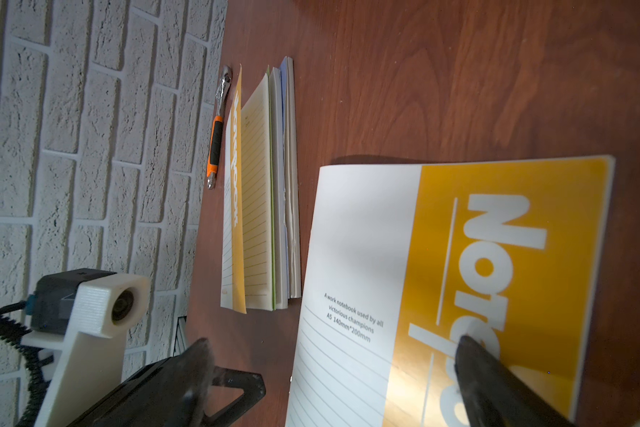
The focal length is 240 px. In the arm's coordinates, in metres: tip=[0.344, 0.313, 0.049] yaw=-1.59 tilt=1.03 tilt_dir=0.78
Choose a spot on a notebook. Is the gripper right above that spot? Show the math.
Notebook: pixel (447, 251)
Spot straight below the gripper: (398, 333)
Gap right in the image ≈ 0.026 m
Gap up in the image ≈ 0.038 m
Image right, in the arm's axes = (cos(yaw), sin(yaw)) = (cos(-1.59), sin(-1.59)) = (-0.019, -1.000)
Image up, in the arm's axes = (-sin(yaw), cos(yaw)) = (1.000, -0.019)
Move = gap right × image right + gap up × image up = 0.026 × (-0.019, -1.000) + 0.038 × (1.000, -0.019) = (0.038, -0.027) m
Target = tip + move = (0.344, 0.313) + (0.038, -0.027) = (0.382, 0.286) m
Length of the move = √(0.038² + (-0.027)²) = 0.047 m
Lined up (within 0.02 m)? 0.047 ≥ 0.02, so no
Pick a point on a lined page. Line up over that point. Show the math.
Lined page: pixel (257, 198)
Spot straight below the gripper: (398, 333)
Gap right in the image ≈ -0.137 m
Gap up in the image ≈ 0.084 m
Image right, in the arm's axes = (cos(yaw), sin(yaw)) = (cos(-1.59), sin(-1.59)) = (-0.019, -1.000)
Image up, in the arm's axes = (-sin(yaw), cos(yaw)) = (1.000, -0.019)
Move = gap right × image right + gap up × image up = -0.137 × (-0.019, -1.000) + 0.084 × (1.000, -0.019) = (0.087, 0.135) m
Target = tip + move = (0.344, 0.313) + (0.087, 0.135) = (0.431, 0.448) m
Length of the move = √(0.087² + 0.135²) = 0.161 m
Lined up before moving (within 0.02 m)? 0.161 ≥ 0.02, so no
